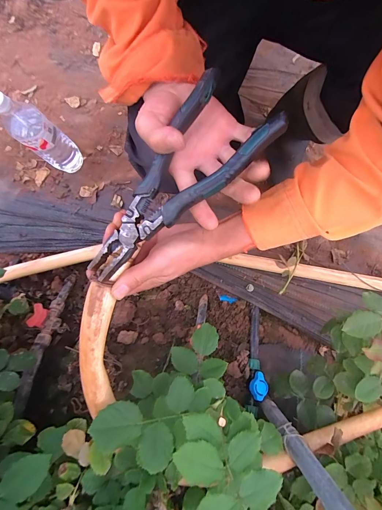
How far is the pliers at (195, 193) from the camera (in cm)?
25.6
